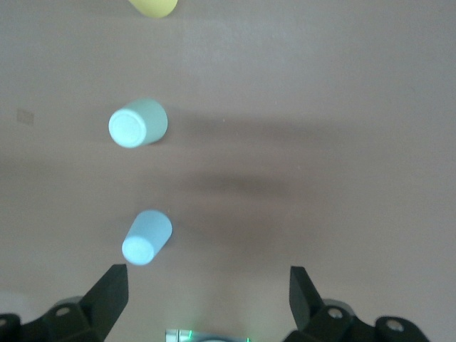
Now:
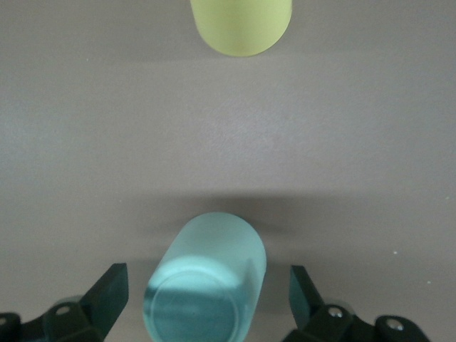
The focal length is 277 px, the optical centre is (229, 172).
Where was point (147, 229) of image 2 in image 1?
[112, 104]
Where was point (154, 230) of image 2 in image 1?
[115, 105]
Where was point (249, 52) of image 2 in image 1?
[156, 16]
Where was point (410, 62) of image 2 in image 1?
[234, 27]
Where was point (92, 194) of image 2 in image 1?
[83, 86]
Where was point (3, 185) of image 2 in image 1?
[36, 79]
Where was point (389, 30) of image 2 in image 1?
[225, 9]
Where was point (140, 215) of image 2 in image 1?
[108, 97]
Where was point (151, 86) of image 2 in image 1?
[109, 30]
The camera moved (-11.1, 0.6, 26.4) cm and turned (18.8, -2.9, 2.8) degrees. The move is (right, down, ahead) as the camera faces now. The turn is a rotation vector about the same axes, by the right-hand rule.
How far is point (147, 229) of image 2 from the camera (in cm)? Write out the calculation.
In image 1: (112, 104)
Lens distortion: small
Corrected for the turn = (112, 104) rotated by (-18.8, 2.9, -2.8) degrees = (130, 202)
Parallax in y = 202 - 229 = -27 px
Pixels from centre = 202 - 172 = 30 px
Depth = (focal length × move down - pixels from centre × move ahead) / parallax = (277 × 0.6 - 30 × 26.4) / (-27) = (166.2 - 792) / (-27) = -625.8 / (-27) = 23.2 cm
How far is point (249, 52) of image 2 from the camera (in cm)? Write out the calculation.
In image 1: (156, 16)
Lens distortion: small
Corrected for the turn = (156, 16) rotated by (-18.8, 2.9, -2.8) degrees = (174, 124)
Parallax in x = 174 - 249 = -75 px
Pixels from centre = 174 - 229 = -55 px
Depth = (focal length × move right - pixels from centre × move ahead) / parallax = (277 × (-11.1) - (-55) × 26.4) / (-75) = (-3074.7 - (-1452)) / (-75) = -1622.7 / (-75) = 21.6 cm
